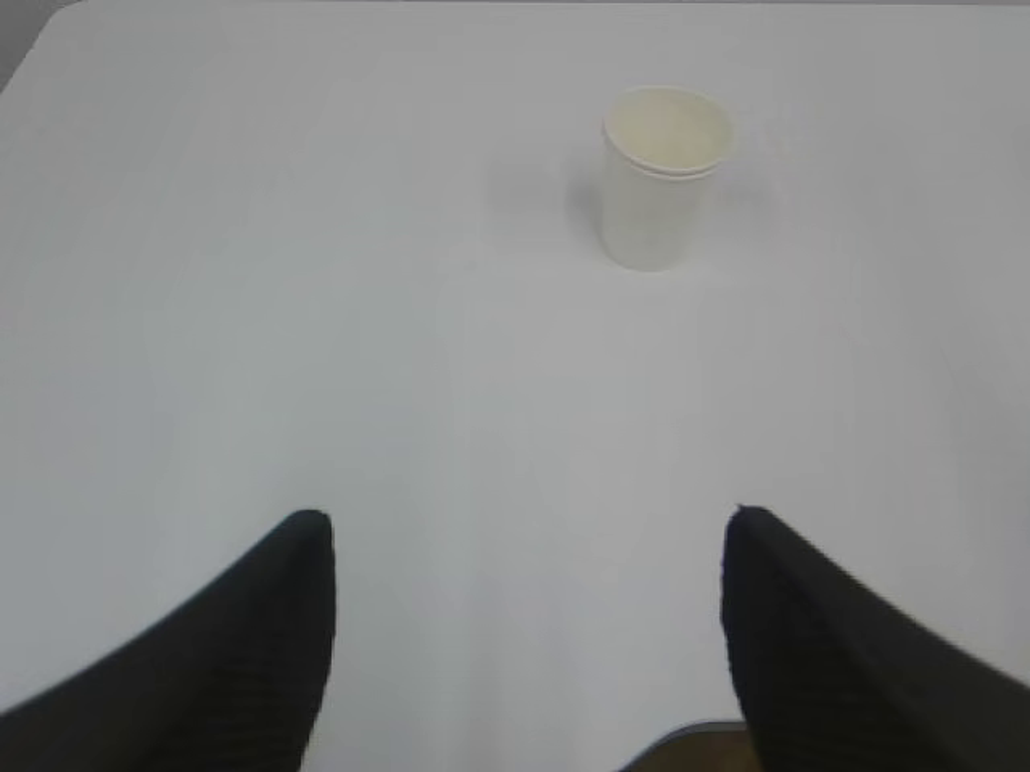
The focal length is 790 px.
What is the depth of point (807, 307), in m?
0.471
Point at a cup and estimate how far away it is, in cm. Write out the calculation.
Pixel: (667, 135)
Endpoints: (663, 267), (669, 87)
Apparent span = sqrt((669 - 663)^2 + (267 - 87)^2) = 180 px
True span ≈ 10.2 cm
Distance = focal length * true span / apparent span = 790 * 10.2 / 180 = 44.8 cm
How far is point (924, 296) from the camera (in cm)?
47.6
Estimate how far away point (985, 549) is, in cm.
37.8
